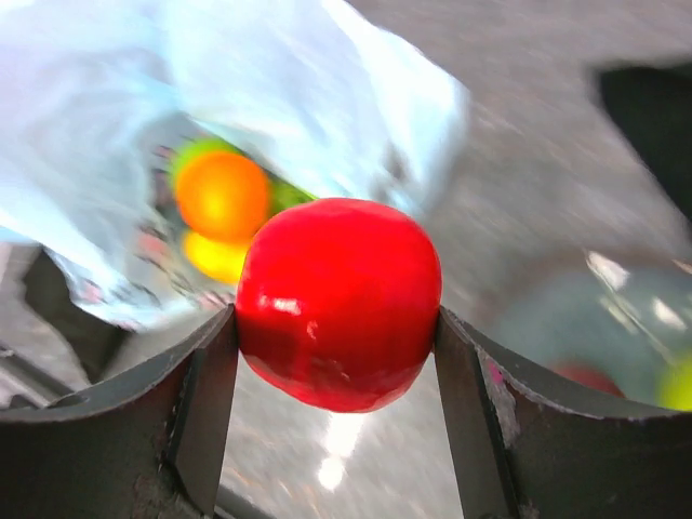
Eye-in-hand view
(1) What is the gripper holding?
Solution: A shiny red, rounded object
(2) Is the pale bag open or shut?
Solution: Open
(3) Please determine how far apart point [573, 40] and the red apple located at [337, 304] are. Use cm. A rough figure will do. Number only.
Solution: 35
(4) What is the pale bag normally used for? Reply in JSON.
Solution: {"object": "bag", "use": "carrying or storing items"}
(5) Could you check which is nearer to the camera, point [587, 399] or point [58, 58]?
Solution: point [587, 399]
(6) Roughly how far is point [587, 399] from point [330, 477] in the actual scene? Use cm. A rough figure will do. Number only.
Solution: 35
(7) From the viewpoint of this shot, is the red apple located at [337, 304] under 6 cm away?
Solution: no
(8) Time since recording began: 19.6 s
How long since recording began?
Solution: It has been 19.6 s since recording began.
